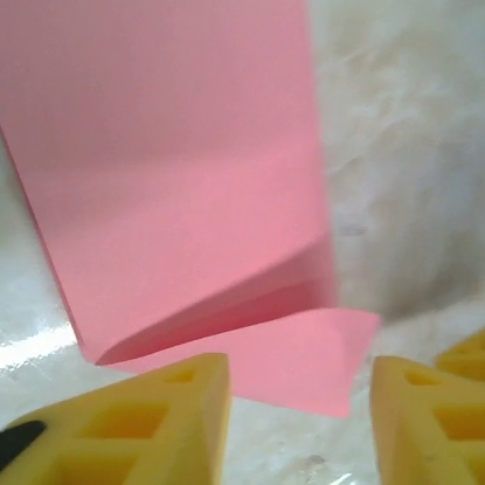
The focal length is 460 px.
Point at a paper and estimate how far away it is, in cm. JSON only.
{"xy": [165, 158], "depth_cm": 13.6}
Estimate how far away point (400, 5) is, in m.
0.180
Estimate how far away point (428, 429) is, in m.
0.063
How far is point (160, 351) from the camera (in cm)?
15.0
